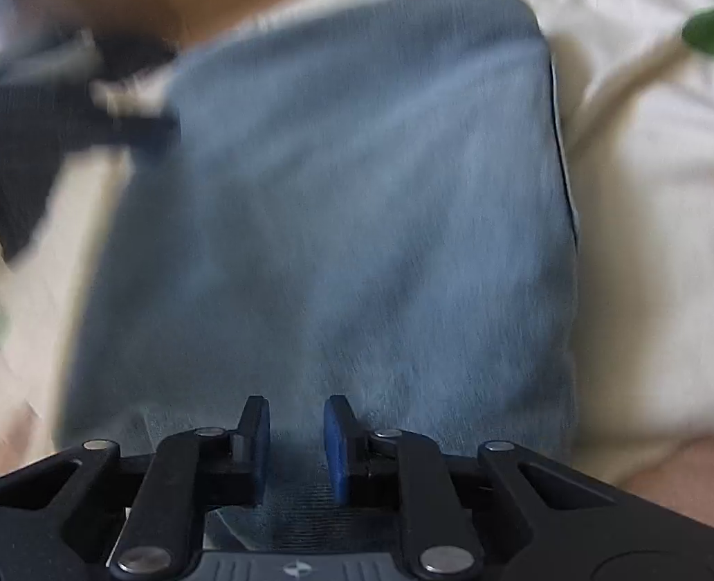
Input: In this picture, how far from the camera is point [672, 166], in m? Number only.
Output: 0.195
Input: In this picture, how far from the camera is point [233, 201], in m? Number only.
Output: 0.261
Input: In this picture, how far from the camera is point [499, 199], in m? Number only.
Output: 0.196
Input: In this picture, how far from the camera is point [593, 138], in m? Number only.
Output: 0.226
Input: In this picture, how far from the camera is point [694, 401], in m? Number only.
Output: 0.149
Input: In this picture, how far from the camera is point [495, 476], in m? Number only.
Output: 0.081
